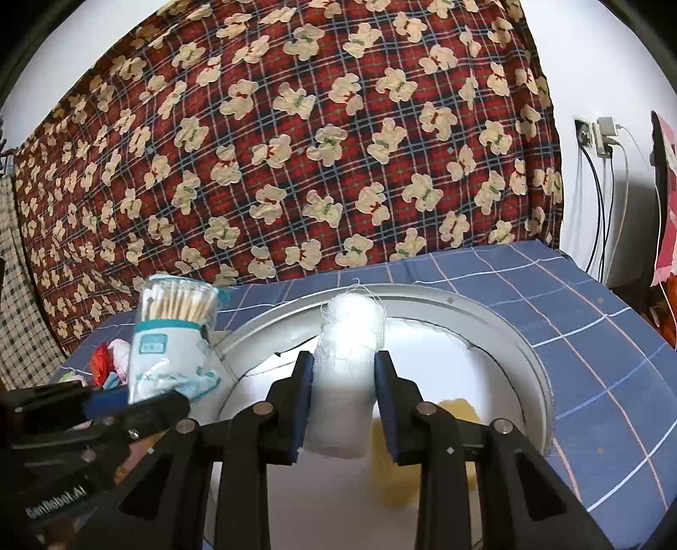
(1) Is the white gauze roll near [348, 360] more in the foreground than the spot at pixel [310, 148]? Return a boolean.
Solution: true
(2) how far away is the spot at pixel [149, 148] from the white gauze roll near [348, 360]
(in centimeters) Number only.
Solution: 55.5
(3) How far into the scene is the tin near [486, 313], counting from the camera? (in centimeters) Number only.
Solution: 19.7
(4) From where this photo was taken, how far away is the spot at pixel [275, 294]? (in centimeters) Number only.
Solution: 45.5
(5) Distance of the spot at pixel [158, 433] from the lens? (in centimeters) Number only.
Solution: 8.6
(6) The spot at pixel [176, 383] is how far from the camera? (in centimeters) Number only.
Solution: 10.9
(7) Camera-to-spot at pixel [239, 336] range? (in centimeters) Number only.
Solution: 24.2
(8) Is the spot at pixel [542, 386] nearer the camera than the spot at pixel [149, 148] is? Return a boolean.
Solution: true
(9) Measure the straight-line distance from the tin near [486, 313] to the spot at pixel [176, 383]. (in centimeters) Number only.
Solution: 22.9
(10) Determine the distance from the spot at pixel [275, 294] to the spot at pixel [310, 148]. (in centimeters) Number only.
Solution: 26.7
